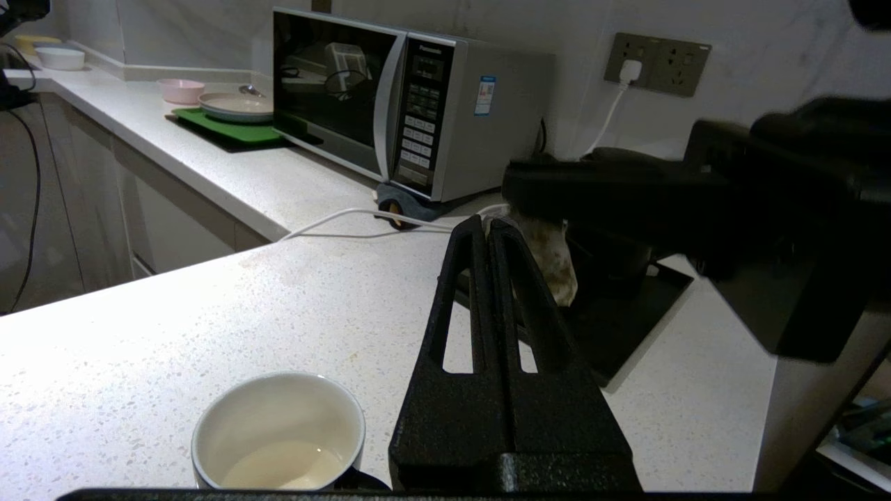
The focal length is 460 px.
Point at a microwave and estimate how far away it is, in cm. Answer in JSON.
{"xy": [390, 118], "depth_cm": 75.5}
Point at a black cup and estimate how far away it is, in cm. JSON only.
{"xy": [278, 431], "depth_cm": 29.9}
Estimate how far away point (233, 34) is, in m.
1.482
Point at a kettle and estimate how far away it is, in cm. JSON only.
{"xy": [617, 261], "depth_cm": 63.0}
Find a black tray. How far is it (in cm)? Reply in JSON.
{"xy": [626, 340], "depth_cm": 54.2}
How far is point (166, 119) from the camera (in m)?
1.057
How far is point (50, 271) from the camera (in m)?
1.430
